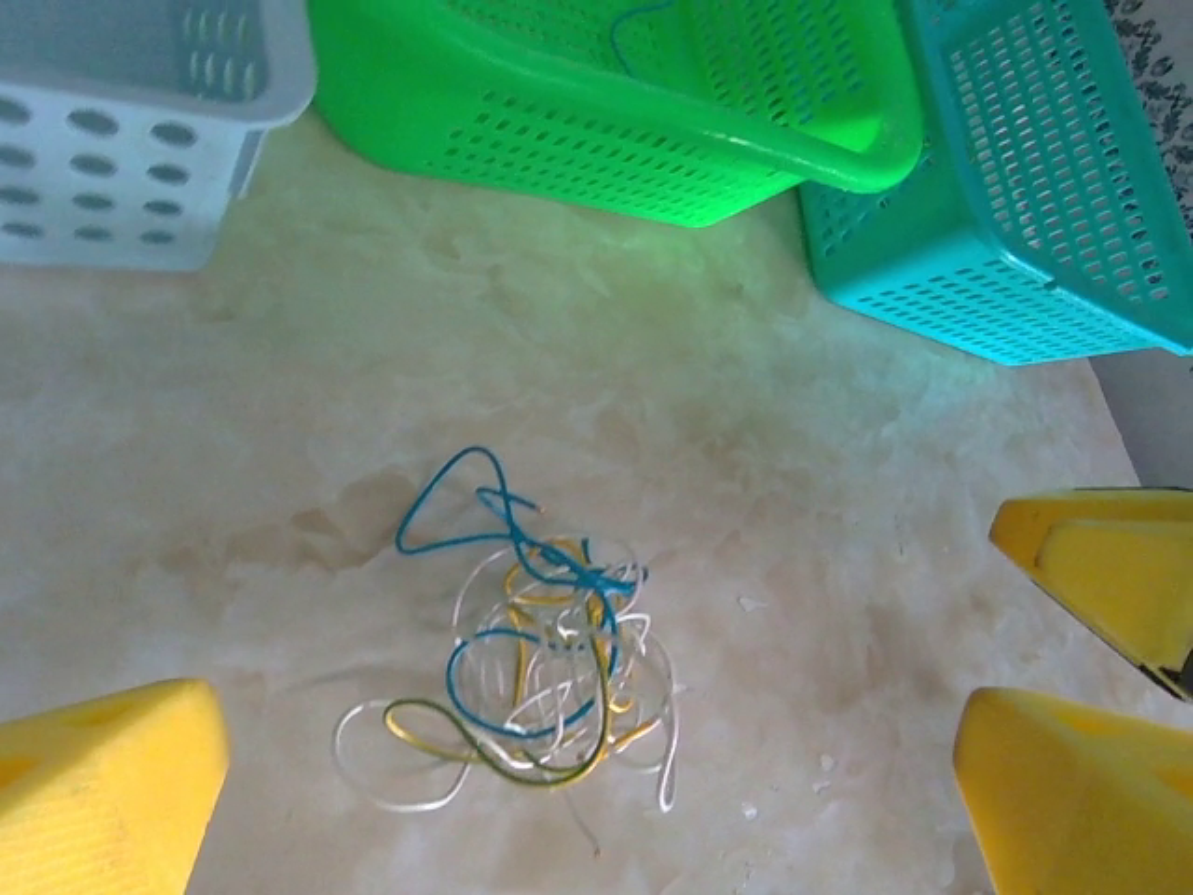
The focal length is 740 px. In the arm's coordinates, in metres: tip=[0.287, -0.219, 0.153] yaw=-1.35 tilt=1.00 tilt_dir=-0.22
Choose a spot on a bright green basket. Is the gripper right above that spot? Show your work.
Bright green basket: pixel (681, 110)
Going straight down, the gripper lands at: (308, 743)
Gap right in the picture ≈ 0.054 m
Gap up in the picture ≈ 0.173 m
Picture right, in the arm's axes = (cos(yaw), sin(yaw)) = (cos(-1.35), sin(-1.35)) = (0.219, -0.976)
Picture up, in the arm's axes = (-sin(yaw), cos(yaw)) = (0.976, 0.219)
Move = gap right · picture right + gap up · picture up = 0.054 · (0.219, -0.976) + 0.173 · (0.976, 0.219) = (0.181, -0.015) m
Target = tip + move = (0.287, -0.219) + (0.181, -0.015) = (0.468, -0.234) m
Length of the move = √(0.181² + (-0.015)²) = 0.182 m
Lined up (within 0.02 m)? 0.182 ≥ 0.02, so no
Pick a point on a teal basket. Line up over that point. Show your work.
Teal basket: pixel (975, 232)
Going straight down, the gripper lands at: (308, 743)
Gap right in the picture ≈ 0.202 m
Gap up in the picture ≈ 0.193 m
Picture right, in the arm's axes = (cos(yaw), sin(yaw)) = (cos(-1.35), sin(-1.35)) = (0.219, -0.976)
Picture up, in the arm's axes = (-sin(yaw), cos(yaw)) = (0.976, 0.219)
Move = gap right · picture right + gap up · picture up = 0.202 · (0.219, -0.976) + 0.193 · (0.976, 0.219) = (0.233, -0.155) m
Target = tip + move = (0.287, -0.219) + (0.233, -0.155) = (0.520, -0.374) m
Length of the move = √(0.233² + (-0.155)²) = 0.280 m
Lined up already (within 0.02 m)? 0.280 ≥ 0.02, so no
